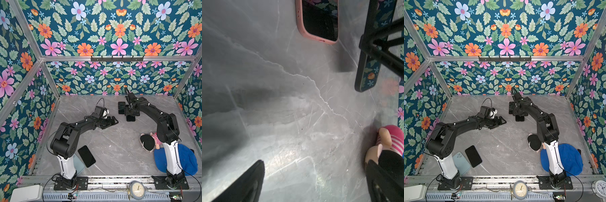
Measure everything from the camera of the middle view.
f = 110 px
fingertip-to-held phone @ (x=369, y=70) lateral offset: 8.9 cm right
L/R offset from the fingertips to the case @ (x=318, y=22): 0.5 cm right
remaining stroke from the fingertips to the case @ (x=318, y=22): 12.0 cm
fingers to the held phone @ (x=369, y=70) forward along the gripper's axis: 12.5 cm
